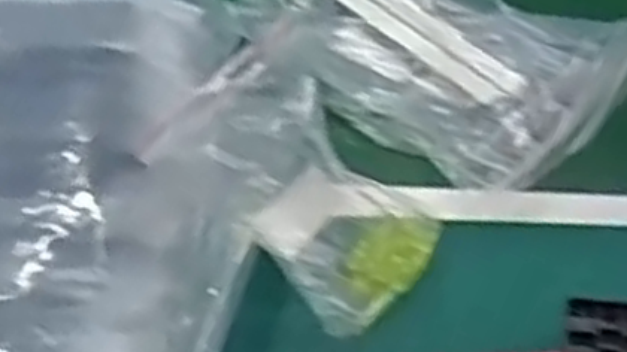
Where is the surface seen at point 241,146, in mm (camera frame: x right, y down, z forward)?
(-31, -13, 478)

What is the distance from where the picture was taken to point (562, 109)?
1.911ft

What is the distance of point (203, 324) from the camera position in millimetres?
483

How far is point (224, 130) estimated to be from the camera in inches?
18.67

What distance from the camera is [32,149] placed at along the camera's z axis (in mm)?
502

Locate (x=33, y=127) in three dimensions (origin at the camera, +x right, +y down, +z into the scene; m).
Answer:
(-0.127, -0.022, 0.502)

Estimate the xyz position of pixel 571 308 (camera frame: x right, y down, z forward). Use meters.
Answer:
(0.113, 0.058, 0.475)

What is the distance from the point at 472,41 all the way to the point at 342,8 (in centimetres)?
9.3

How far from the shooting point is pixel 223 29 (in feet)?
1.999

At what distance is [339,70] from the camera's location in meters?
0.630

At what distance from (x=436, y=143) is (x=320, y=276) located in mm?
122

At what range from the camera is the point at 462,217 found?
0.541m

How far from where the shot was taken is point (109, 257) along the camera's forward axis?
19.90 inches

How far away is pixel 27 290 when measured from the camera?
484 millimetres
